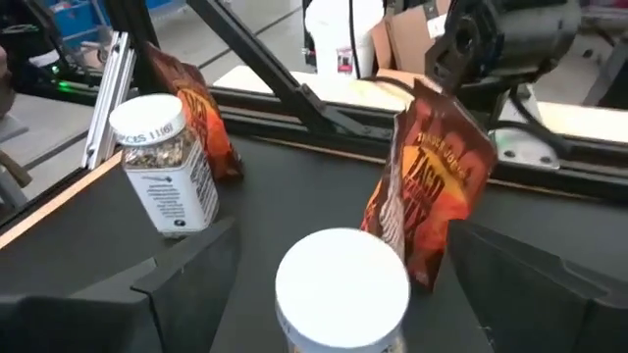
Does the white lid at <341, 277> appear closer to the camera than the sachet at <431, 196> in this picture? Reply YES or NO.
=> YES
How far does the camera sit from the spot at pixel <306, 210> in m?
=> 0.279 m
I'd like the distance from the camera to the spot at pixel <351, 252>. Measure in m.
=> 0.114 m
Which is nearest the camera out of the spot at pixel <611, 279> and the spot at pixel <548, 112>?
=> the spot at pixel <611, 279>
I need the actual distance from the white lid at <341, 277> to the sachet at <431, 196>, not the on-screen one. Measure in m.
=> 0.100 m
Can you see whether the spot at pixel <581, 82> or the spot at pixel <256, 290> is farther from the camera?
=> the spot at pixel <581, 82>
